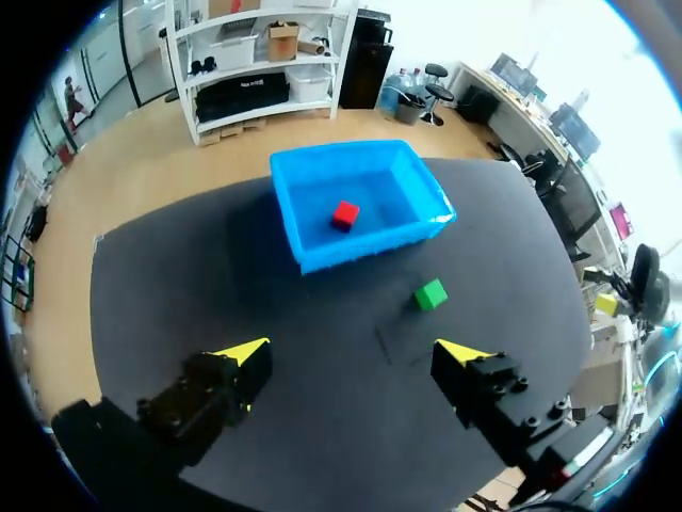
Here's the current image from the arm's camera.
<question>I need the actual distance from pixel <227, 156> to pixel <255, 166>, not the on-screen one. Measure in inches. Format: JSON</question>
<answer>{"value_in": 10.3}</answer>
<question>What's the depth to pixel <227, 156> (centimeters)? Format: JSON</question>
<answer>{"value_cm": 122.9}</answer>
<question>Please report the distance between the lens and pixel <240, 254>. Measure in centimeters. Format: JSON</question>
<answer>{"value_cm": 28.5}</answer>
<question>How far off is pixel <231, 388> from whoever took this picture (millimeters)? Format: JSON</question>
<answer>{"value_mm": 65}</answer>
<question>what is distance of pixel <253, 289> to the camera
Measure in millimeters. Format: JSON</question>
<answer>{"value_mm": 271}</answer>
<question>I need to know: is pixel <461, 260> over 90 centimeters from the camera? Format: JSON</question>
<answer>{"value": false}</answer>
